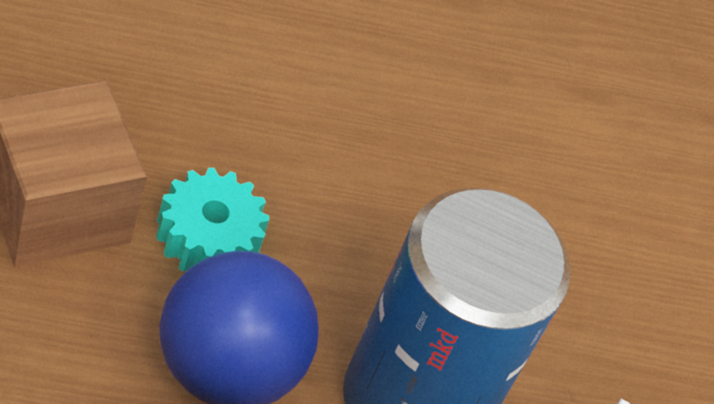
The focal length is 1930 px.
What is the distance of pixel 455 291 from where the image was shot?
73.8 cm

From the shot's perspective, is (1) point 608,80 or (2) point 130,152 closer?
(2) point 130,152

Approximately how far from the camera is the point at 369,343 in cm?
79.9

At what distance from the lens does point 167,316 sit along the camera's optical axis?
79.6cm

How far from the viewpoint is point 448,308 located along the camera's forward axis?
73.7cm

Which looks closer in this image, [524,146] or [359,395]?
[359,395]

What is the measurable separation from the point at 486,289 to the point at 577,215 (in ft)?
0.66

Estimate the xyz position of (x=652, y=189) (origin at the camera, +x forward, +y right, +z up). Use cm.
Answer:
(95.3, 14.6, 0.6)

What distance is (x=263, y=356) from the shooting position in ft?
2.56

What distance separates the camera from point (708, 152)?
976 mm

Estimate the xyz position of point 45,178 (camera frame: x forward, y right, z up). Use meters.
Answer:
(0.807, -0.130, 0.010)

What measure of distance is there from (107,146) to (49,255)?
0.06 m

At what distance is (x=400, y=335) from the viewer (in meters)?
0.77

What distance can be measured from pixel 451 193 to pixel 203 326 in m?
0.11

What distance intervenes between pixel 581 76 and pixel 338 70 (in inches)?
5.07

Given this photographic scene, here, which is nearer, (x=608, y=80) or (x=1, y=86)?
(x=1, y=86)

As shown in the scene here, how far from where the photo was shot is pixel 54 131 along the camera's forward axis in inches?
32.38

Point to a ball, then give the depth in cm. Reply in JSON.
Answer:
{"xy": [239, 329], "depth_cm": 77.7}
